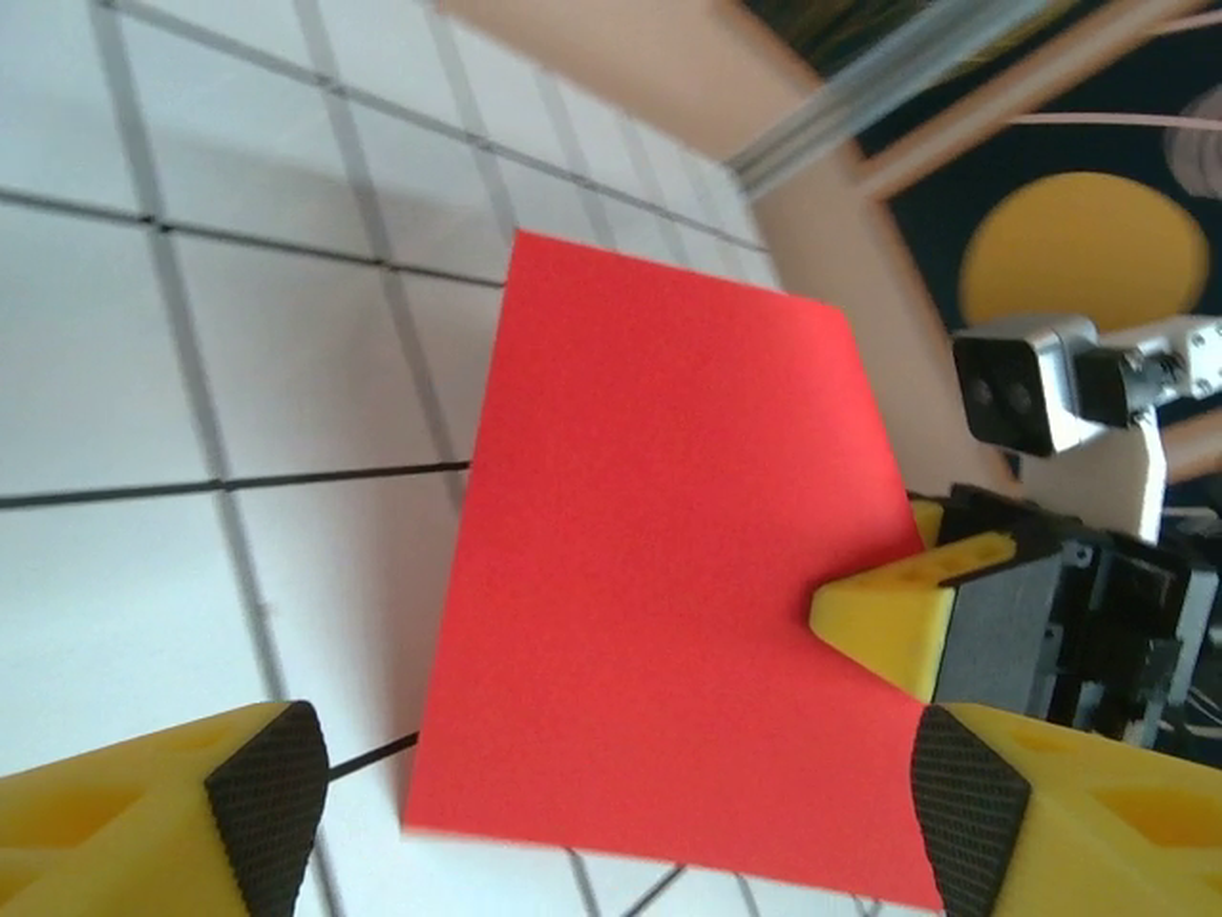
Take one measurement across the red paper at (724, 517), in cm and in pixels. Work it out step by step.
Real size ≈ 17.8 cm
Endpoints: (671, 860), (760, 290)
Size in the image = sqrt((760 - 671)^2 + (860 - 290)^2) = 577 px
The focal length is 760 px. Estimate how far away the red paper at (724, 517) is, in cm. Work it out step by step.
Depth = focal length * real size / size in the image = 760 * 17.8 / 577 = 23.4 cm
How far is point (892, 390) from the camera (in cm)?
76.1
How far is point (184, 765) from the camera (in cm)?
7.4
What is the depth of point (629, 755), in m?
0.23
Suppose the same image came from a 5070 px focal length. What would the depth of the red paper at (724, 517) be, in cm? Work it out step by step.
Depth = focal length * real size / size in the image = 5070 * 17.8 / 577 = 156.4 cm
